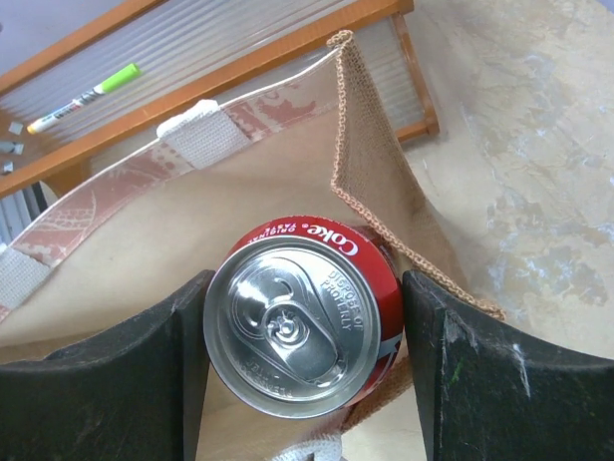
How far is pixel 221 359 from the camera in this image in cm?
11.7

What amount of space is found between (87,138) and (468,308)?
1.235ft

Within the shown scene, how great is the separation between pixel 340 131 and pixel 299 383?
0.110m

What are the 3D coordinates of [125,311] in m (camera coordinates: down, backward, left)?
(0.063, -0.303, 0.141)

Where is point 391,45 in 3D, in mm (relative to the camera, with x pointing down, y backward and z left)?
(-211, -445, -96)

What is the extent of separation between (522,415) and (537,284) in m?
0.343

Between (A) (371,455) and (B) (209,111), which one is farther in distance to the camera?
(A) (371,455)

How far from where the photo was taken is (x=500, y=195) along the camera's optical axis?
1.244 ft

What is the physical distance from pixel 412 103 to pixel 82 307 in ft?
1.199

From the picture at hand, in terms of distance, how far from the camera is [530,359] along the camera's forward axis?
6.3 centimetres

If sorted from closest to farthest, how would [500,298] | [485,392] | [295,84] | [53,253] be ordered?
[485,392]
[295,84]
[53,253]
[500,298]

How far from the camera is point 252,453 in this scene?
19.1cm

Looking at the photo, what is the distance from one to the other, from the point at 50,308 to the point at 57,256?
4.6 centimetres

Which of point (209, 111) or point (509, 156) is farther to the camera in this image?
point (509, 156)

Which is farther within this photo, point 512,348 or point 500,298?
point 500,298

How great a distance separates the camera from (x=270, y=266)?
11.6 cm

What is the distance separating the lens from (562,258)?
1.146ft

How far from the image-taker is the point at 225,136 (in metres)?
0.211

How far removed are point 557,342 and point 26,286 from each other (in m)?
0.413

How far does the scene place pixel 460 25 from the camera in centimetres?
42.9

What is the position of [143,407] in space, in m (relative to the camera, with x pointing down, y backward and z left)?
(0.035, -0.076, 0.032)

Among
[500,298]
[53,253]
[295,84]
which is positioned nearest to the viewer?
[295,84]

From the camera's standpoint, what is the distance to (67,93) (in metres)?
0.398
